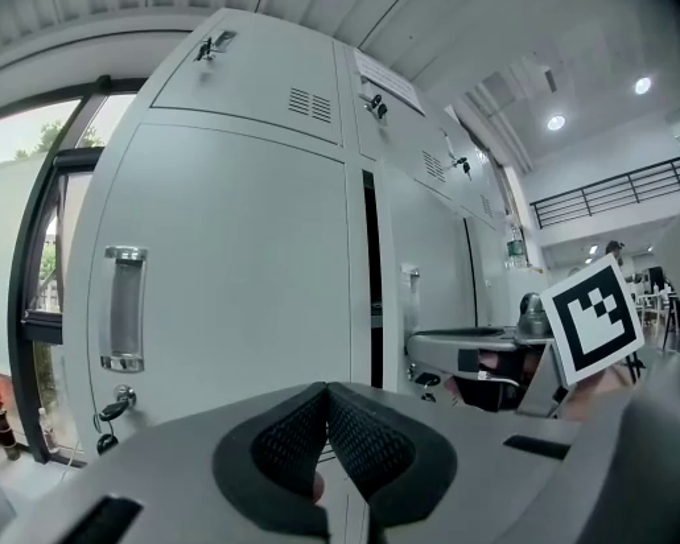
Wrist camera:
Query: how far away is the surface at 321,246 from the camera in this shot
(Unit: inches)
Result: 8.4
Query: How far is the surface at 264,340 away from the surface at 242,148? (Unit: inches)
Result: 8.0
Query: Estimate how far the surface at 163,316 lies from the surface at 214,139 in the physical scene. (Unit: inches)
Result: 7.3
